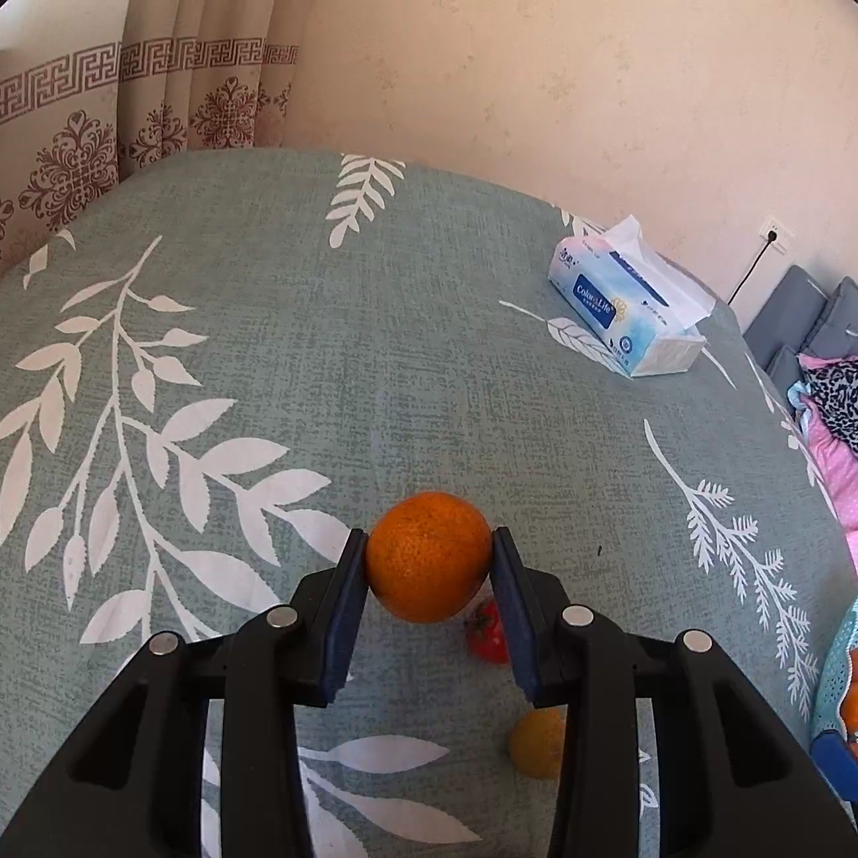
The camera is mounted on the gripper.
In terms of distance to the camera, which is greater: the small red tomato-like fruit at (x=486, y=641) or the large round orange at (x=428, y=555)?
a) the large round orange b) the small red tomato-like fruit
b
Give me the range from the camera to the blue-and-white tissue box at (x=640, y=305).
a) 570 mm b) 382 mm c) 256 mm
c
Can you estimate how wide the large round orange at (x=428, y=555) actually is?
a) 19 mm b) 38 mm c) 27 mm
b
